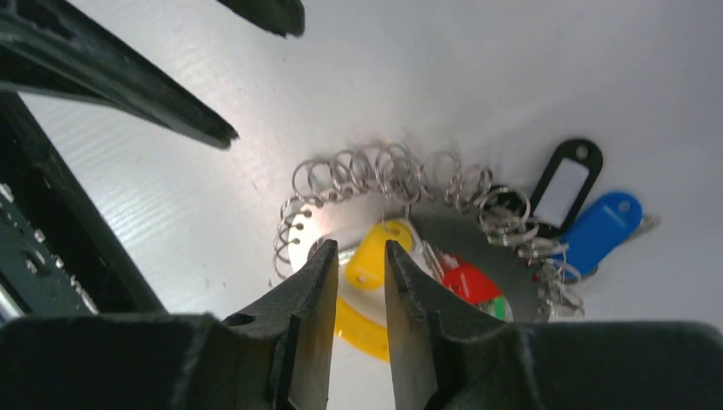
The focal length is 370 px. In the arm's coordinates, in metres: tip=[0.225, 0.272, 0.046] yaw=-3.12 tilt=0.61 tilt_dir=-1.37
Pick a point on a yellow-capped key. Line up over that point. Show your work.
Yellow-capped key: at (365, 268)
Spot straight below the gripper: (370, 216)
Offset right in the image ≈ -0.002 m
Offset up in the image ≈ -0.025 m
Image right, in the arm's axes = (cos(yaw), sin(yaw)) = (cos(-3.12), sin(-3.12)) = (-1.000, -0.022)
Image up, in the arm's axes = (-sin(yaw), cos(yaw)) = (0.022, -1.000)
Move = offset right · image right + offset up · image up = -0.002 · (-1.000, -0.022) + (-0.025) · (0.022, -1.000) = (0.001, 0.025) m
Target = tip + move = (0.225, 0.272) + (0.001, 0.025) = (0.226, 0.297) m
Length of the move = √(0.001² + 0.025²) = 0.025 m
Lined up to begin with (within 0.02 m)? 0.025 ≥ 0.02, so no
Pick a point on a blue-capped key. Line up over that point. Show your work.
Blue-capped key: at (604, 226)
Spot straight below the gripper: (370, 216)
Offset right in the image ≈ 0.112 m
Offset up in the image ≈ 0.001 m
Image right, in the arm's axes = (cos(yaw), sin(yaw)) = (cos(-3.12), sin(-3.12)) = (-1.000, -0.022)
Image up, in the arm's axes = (-sin(yaw), cos(yaw)) = (0.022, -1.000)
Move = offset right · image right + offset up · image up = 0.112 · (-1.000, -0.022) + 0.001 · (0.022, -1.000) = (-0.112, -0.003) m
Target = tip + move = (0.225, 0.272) + (-0.112, -0.003) = (0.113, 0.269) m
Length of the move = √((-0.112)² + (-0.003)²) = 0.112 m
Lined up to begin with (within 0.02 m)? 0.112 ≥ 0.02, so no
